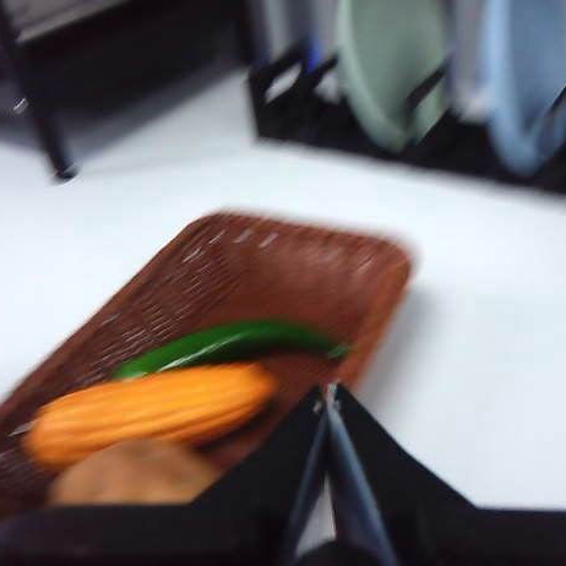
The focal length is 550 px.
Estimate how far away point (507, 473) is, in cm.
33.7
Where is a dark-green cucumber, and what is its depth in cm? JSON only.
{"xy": [227, 347], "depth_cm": 38.2}
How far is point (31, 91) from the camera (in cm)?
60.7
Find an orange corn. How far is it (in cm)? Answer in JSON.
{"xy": [148, 411], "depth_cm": 32.1}
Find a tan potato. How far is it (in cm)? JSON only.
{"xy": [136, 475], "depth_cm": 27.4}
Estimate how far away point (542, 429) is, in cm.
35.8
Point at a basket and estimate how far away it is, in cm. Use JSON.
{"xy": [283, 276], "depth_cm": 45.9}
